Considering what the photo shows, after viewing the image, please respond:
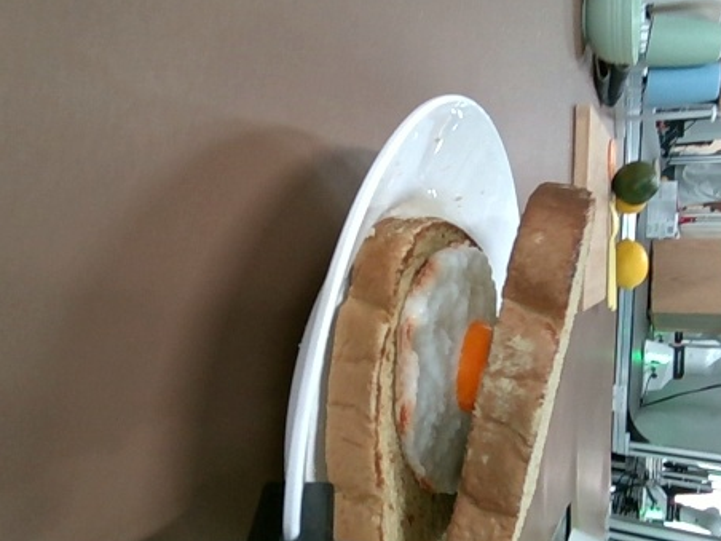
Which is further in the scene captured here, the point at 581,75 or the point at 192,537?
the point at 581,75

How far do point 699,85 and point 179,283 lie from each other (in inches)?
42.73

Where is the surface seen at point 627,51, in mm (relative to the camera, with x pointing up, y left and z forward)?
(255, -311, 736)

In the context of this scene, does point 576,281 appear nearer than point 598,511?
Yes

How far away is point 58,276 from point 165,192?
0.04 meters

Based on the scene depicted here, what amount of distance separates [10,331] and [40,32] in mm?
58

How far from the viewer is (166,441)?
150 mm

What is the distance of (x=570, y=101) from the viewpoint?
680 millimetres

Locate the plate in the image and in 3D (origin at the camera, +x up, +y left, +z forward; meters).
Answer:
(442, 166), at (0.038, -0.030, 0.228)

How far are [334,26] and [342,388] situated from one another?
0.415 ft

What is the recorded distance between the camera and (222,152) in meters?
0.17

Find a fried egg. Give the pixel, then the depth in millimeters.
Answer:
(434, 374), 202 millimeters

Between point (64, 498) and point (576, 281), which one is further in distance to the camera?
point (576, 281)

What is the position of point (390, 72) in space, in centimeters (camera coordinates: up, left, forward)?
(8.3, -1.2, 26.3)

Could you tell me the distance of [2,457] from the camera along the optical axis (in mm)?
112

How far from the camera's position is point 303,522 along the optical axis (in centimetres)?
13.6

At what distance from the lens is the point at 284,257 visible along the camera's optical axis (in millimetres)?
195

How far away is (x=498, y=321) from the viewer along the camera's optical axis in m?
0.18

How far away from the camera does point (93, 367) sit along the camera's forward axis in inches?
5.14
